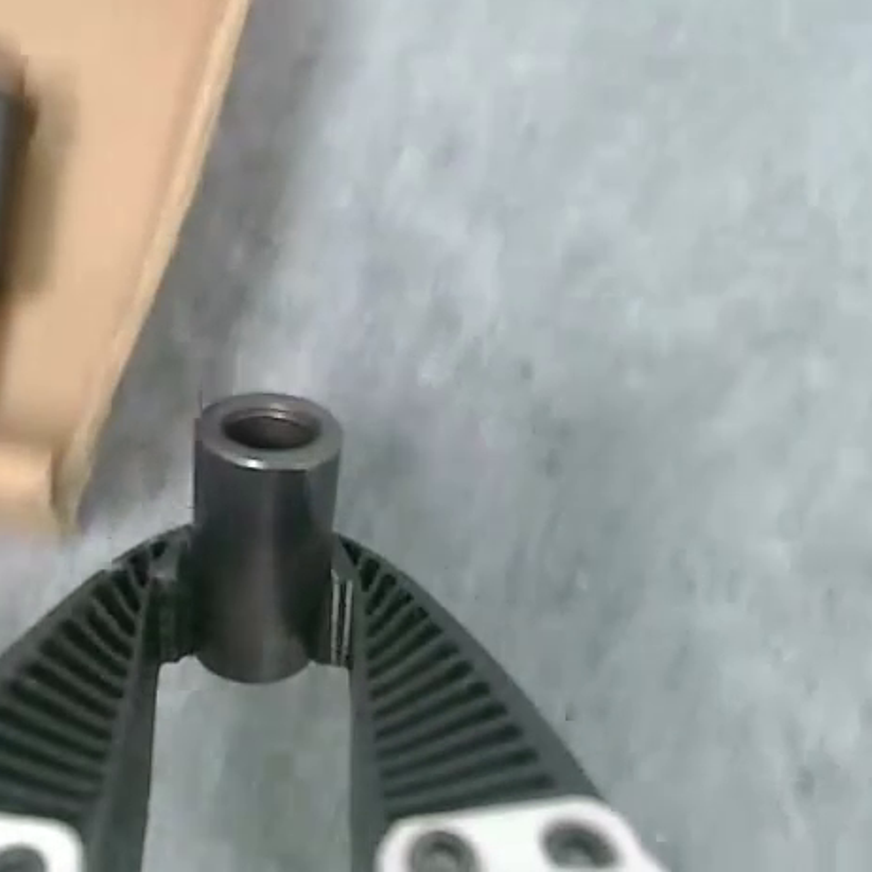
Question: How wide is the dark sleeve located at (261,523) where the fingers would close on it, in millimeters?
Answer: 18 mm

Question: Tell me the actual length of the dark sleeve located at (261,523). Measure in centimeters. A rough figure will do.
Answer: 4 cm

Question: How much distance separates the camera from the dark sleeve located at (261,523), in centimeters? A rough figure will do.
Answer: 10 cm

